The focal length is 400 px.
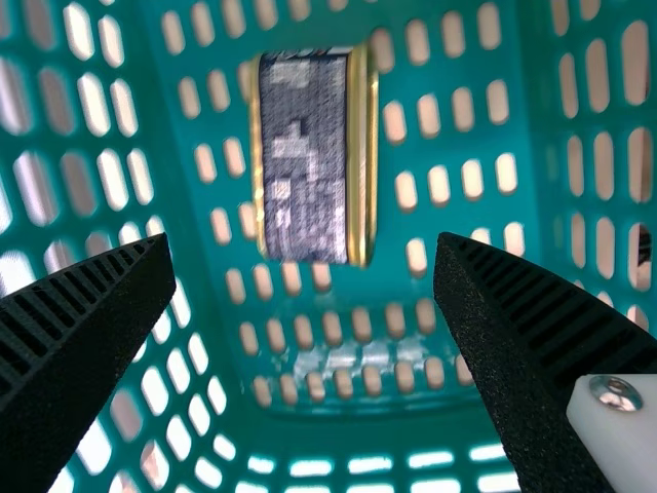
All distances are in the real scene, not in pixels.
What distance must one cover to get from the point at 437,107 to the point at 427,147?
0.02m

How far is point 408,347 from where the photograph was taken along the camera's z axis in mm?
230

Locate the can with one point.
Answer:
[305, 154]

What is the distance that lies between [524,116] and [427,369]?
146mm

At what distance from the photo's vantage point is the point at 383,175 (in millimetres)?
203

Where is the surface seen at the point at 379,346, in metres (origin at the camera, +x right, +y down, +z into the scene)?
(0.029, 0.062, 0.232)

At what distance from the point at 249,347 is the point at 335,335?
5.2 cm

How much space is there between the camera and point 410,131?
19.6 centimetres

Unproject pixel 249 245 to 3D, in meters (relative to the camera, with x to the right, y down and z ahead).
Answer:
(-0.044, 0.003, 0.222)

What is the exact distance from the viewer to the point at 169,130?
8.25 inches

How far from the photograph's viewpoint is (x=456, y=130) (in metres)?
0.20

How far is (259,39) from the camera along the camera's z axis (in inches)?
7.58

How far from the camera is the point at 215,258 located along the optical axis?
0.23 metres

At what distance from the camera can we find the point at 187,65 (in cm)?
20.1

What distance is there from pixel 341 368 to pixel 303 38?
0.589 ft
